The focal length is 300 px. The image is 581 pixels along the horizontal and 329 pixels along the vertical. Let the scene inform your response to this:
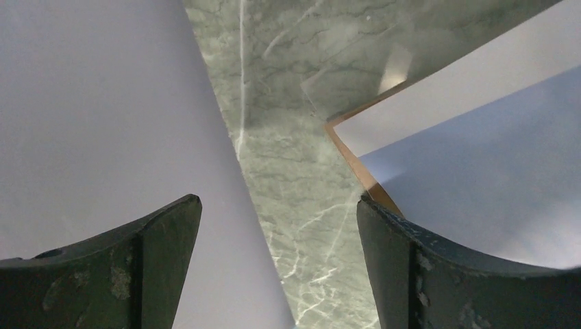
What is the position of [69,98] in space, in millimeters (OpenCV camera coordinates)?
(-94, -29, 125)

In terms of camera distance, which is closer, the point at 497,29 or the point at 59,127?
the point at 497,29

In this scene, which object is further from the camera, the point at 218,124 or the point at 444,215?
the point at 218,124

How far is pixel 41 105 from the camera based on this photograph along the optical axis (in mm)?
118

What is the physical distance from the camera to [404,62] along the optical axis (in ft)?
0.334

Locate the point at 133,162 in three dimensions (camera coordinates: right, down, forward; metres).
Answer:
(-0.081, -0.002, 0.153)

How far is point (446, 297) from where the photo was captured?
0.066 meters

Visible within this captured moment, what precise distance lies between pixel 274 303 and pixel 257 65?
0.245 meters

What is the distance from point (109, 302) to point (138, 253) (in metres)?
0.017

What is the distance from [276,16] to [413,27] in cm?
5.4

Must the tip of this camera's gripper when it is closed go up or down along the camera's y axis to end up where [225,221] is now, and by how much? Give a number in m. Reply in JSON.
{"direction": "down", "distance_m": 0.023}

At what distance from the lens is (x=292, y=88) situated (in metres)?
0.135

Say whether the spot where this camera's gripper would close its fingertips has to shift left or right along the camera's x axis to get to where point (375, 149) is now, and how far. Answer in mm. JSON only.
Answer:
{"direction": "right", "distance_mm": 43}

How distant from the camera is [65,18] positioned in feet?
0.392

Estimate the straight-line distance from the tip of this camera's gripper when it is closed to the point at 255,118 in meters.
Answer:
0.047

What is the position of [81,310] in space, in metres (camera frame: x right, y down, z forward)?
(-0.046, 0.032, 0.065)

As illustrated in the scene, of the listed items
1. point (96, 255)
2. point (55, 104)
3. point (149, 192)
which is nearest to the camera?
point (96, 255)

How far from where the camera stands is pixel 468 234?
0.123 m

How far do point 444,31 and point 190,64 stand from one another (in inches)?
4.96

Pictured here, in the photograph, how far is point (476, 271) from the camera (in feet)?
0.193

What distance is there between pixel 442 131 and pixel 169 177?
143mm

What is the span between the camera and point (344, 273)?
7.85 inches

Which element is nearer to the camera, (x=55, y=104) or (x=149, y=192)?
(x=55, y=104)

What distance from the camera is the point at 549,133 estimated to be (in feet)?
0.293

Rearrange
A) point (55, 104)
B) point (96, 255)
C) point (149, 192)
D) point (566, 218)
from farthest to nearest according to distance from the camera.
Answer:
point (149, 192) > point (55, 104) > point (566, 218) > point (96, 255)

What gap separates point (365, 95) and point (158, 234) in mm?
93

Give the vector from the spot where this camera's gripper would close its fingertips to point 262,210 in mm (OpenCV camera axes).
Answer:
(-13, 14, 61)
